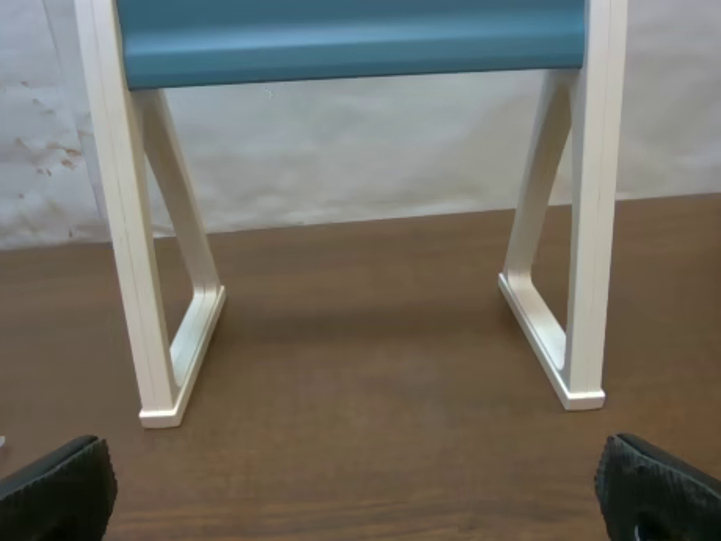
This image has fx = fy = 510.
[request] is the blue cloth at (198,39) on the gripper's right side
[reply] No
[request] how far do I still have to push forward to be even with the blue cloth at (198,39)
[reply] Approx. 0.240 m
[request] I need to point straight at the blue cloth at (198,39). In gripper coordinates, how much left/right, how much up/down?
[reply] 0.092 m to the left / 0.058 m up
